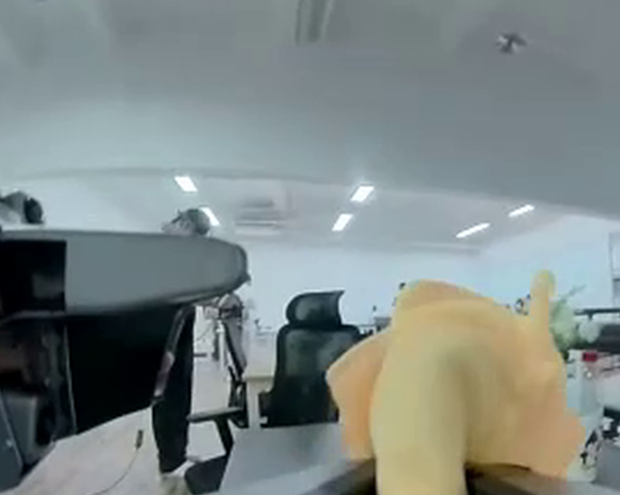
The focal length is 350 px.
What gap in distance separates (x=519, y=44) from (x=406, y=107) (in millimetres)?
1181

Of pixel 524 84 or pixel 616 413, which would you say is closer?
pixel 616 413

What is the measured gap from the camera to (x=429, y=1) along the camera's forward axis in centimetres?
251.8

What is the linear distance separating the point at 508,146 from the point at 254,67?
2.46m

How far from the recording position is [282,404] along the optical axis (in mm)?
1514

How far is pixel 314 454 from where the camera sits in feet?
2.31

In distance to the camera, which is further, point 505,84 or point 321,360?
point 505,84

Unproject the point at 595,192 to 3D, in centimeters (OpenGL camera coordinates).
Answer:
(312.5, 73.5, -306.4)

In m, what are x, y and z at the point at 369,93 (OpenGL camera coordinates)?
(0.475, 1.383, -3.019)

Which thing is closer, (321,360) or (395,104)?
(321,360)

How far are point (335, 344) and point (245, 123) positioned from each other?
2.19 metres

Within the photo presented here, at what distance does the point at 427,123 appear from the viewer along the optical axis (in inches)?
119.12

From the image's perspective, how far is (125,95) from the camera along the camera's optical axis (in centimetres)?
296.2

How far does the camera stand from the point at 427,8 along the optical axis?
8.512 feet

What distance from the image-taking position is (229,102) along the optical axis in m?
2.98

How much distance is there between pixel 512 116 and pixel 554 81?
28.21 inches

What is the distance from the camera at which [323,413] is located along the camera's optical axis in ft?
4.41

